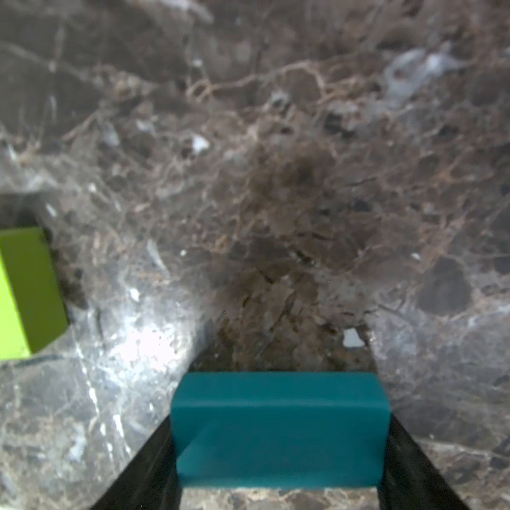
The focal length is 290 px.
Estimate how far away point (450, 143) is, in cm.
7.5
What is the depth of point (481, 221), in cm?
8.0
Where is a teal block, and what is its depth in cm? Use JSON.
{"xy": [264, 429], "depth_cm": 7.9}
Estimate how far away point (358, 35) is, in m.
0.068
